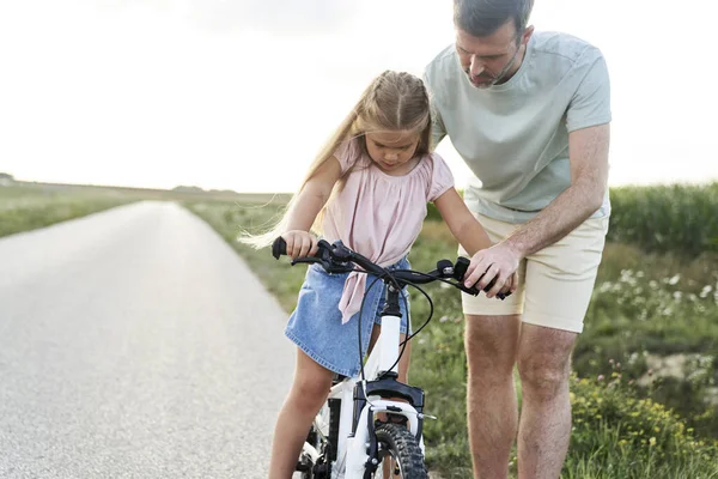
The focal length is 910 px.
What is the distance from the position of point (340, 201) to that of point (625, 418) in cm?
258

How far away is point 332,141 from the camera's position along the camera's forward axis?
3.23 m

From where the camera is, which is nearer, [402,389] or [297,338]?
[402,389]

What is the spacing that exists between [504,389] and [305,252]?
4.78 ft

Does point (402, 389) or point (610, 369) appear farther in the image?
point (610, 369)

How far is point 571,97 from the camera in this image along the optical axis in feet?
11.1

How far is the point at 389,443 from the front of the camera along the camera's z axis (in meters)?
2.58

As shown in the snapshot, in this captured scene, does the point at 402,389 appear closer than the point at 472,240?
Yes

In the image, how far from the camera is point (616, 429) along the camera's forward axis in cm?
483

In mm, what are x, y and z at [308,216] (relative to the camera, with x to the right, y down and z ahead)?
(-180, -83, 3201)

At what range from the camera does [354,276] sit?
311 cm

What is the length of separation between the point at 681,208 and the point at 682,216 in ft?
0.69

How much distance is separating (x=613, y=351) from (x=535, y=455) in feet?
14.1

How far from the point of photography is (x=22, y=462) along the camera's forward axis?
177 inches

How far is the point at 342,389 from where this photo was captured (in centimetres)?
325

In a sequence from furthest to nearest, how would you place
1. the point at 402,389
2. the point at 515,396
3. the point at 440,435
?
the point at 440,435 → the point at 515,396 → the point at 402,389

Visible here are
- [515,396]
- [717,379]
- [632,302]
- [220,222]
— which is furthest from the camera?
[220,222]

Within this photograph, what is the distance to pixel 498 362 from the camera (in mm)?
3834

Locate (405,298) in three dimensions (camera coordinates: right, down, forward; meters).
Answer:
(0.16, 0.20, 3.08)

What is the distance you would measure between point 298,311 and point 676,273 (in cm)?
1038

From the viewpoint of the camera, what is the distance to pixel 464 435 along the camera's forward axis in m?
4.80

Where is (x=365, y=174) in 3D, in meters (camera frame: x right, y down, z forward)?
(0.02, -0.23, 3.24)

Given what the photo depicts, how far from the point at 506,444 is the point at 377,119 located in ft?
5.35
